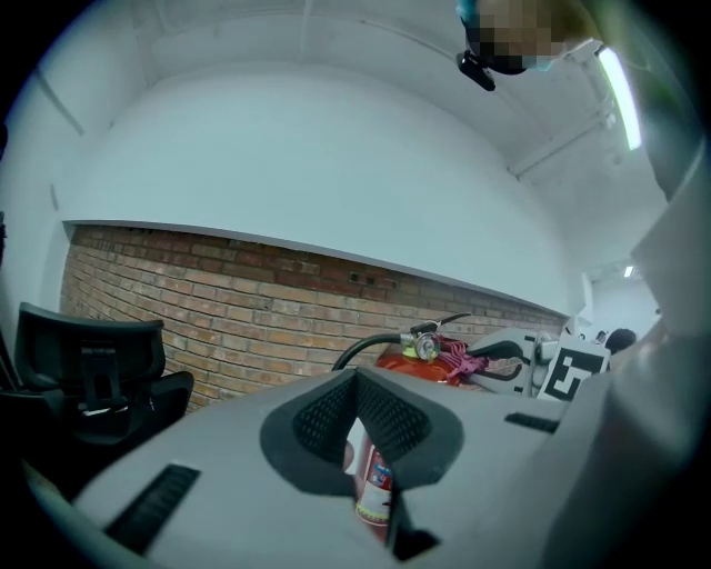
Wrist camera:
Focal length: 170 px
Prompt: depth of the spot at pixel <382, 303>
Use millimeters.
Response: The depth is 755 mm.

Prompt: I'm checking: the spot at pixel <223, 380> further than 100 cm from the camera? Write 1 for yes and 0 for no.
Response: 0

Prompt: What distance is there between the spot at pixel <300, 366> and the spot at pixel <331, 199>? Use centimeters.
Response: Somewhere around 67.8 cm.

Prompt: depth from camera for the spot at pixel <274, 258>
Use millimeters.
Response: 665 mm from the camera.

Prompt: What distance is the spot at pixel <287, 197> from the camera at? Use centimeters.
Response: That's 56.2 cm.

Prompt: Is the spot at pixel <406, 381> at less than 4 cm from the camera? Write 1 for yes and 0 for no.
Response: 0

